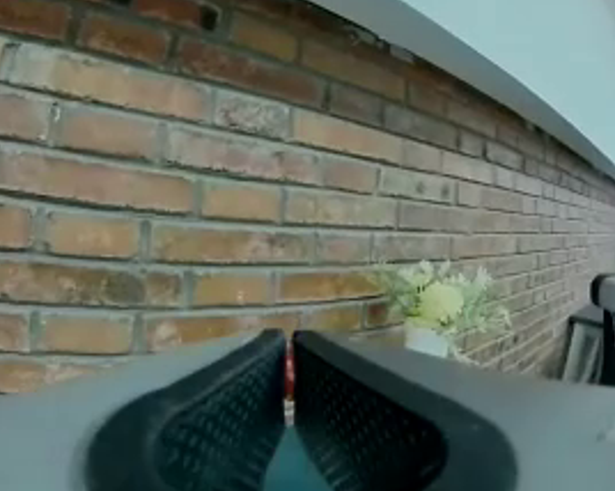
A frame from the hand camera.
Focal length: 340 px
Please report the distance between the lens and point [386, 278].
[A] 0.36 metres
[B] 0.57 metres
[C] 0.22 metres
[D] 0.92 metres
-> [B]
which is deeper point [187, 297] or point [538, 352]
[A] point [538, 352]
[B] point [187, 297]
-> [A]
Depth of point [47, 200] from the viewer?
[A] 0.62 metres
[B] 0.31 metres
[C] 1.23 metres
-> [B]
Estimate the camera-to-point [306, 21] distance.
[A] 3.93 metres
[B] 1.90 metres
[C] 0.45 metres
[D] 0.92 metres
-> [C]
